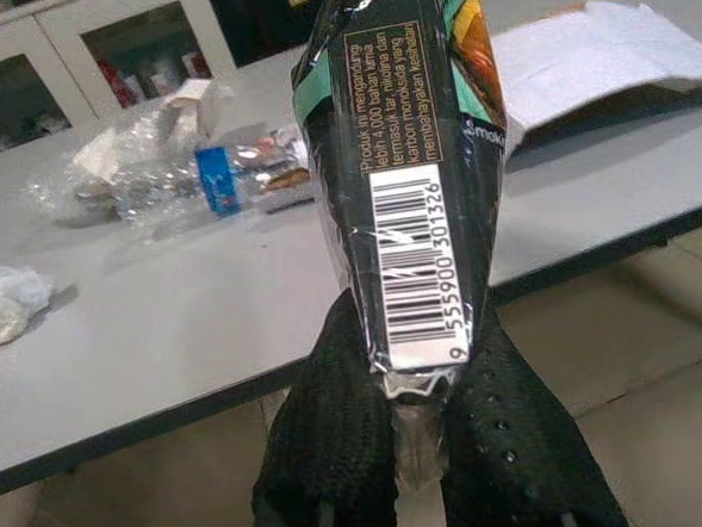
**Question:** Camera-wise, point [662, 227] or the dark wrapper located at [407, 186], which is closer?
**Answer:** The dark wrapper located at [407, 186]

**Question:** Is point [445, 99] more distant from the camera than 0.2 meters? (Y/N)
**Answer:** N

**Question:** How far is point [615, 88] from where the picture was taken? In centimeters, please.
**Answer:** 26.5 centimeters

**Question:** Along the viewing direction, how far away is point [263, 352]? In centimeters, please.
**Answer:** 24.9 centimeters

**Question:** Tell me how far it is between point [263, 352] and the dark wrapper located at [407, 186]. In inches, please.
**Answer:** 7.6 inches

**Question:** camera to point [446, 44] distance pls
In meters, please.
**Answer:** 0.085 meters

